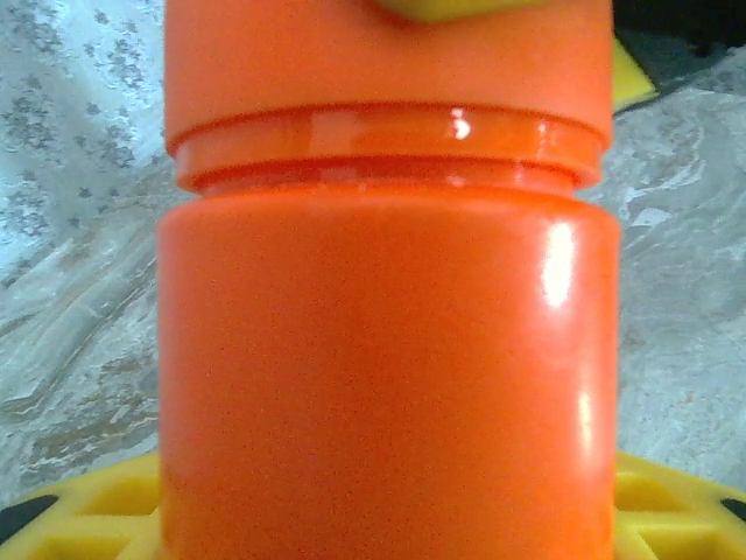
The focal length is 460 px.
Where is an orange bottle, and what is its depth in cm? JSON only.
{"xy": [387, 274], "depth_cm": 4.6}
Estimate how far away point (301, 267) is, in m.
0.047
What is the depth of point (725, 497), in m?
0.064
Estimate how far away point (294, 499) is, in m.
0.049
